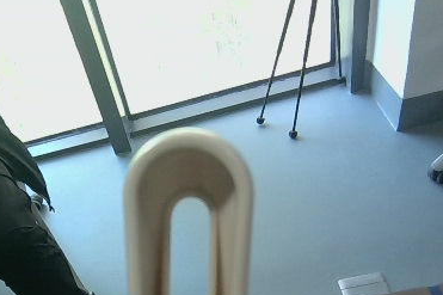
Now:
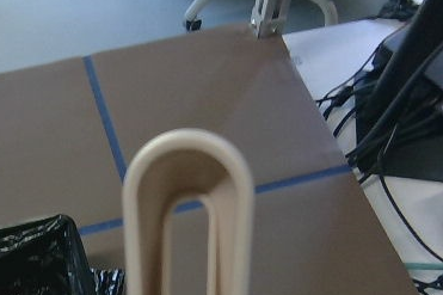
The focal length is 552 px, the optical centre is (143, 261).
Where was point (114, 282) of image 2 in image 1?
out of view
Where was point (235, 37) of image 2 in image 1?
out of view
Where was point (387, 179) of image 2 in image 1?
out of view
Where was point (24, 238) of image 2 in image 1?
out of view
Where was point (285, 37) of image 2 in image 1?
out of view
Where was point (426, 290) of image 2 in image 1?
out of view
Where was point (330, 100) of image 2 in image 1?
out of view
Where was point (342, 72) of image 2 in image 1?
out of view
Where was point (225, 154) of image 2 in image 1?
moved
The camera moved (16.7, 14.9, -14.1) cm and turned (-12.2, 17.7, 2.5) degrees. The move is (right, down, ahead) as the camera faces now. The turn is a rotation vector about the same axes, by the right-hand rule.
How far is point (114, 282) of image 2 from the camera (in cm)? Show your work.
Same point in image 1: out of view, so can't triangulate
Depth: about 53.6 cm
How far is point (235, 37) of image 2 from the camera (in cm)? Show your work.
Same point in image 1: out of view, so can't triangulate
Depth: about 70.6 cm
